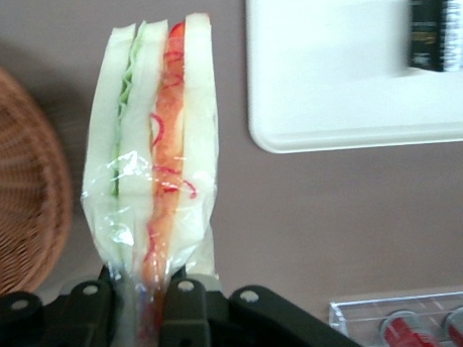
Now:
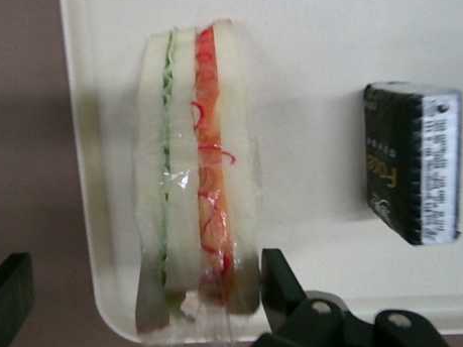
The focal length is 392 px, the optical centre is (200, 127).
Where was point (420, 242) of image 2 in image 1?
[442, 70]
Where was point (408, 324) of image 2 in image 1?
on the gripper
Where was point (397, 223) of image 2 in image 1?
[432, 62]
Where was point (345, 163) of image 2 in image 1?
[396, 41]
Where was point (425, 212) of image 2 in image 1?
[446, 53]
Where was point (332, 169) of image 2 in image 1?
[388, 45]
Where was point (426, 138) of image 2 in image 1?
[449, 13]
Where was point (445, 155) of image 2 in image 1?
[459, 22]
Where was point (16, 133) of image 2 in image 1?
hidden
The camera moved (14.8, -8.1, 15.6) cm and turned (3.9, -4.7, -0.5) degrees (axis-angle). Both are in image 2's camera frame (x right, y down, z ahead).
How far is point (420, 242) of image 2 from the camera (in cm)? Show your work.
Same point in image 1: (442, 70)
Lens distortion: small
Corrected for the turn = (442, 70) rotated by (-3.9, 4.7, 0.5) degrees = (487, 97)
Parallax in y = 97 − 242 = -145 px
Pixels from centre = 97 − 127 = -30 px
Depth = (focal length × move down − pixels from centre × move ahead) ÷ parallax = (392 × (-8.1) − (-30) × 15.6) ÷ (-145) = (-3175.2 − (-468)) ÷ (-145) = -2707.2 ÷ (-145) = 18.7 cm
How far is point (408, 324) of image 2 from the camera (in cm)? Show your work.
Same point in image 1: it moves with the camera, so can't triangulate
Depth by eye ≈ 9.6 cm
